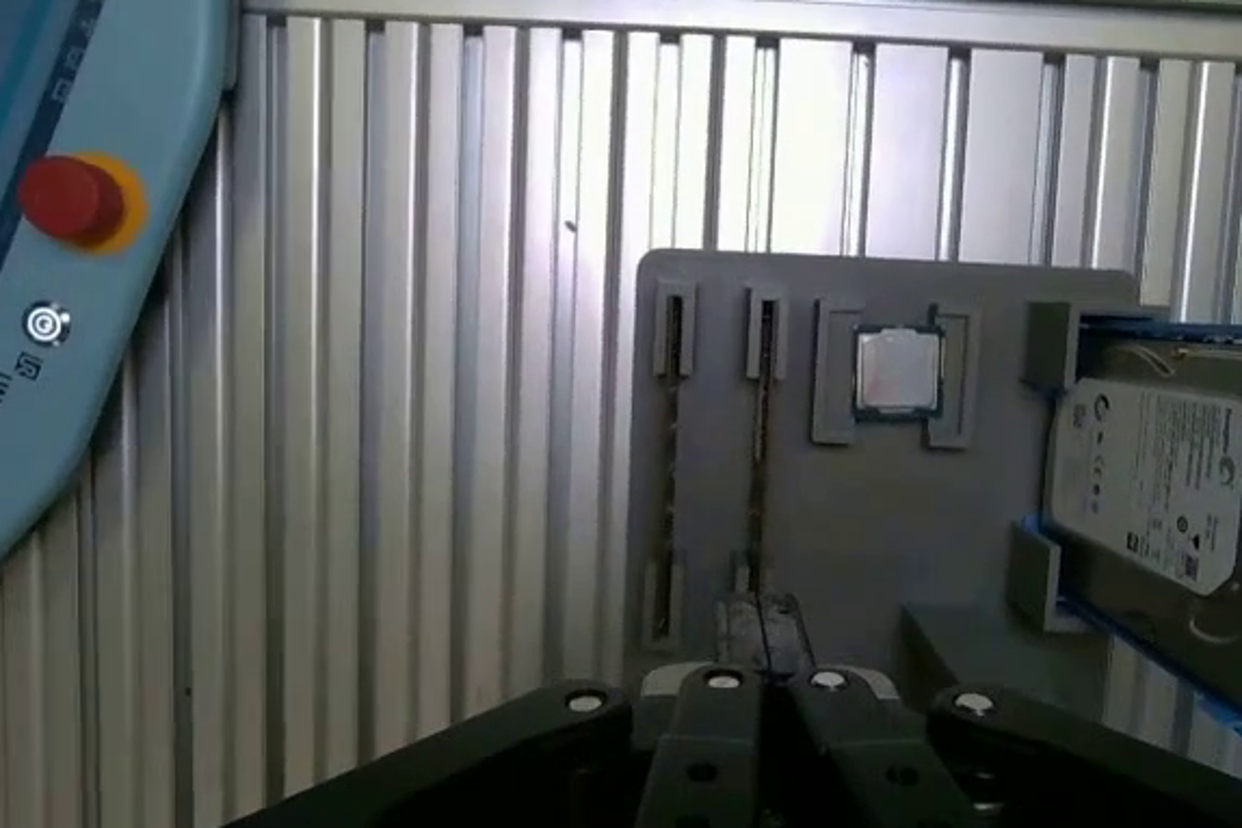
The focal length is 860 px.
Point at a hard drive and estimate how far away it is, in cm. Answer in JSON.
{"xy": [1191, 504], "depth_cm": 25.5}
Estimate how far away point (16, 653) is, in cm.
36.4
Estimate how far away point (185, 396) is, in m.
0.358
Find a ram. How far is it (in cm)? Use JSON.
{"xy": [758, 463], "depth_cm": 34.8}
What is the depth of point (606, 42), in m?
0.345
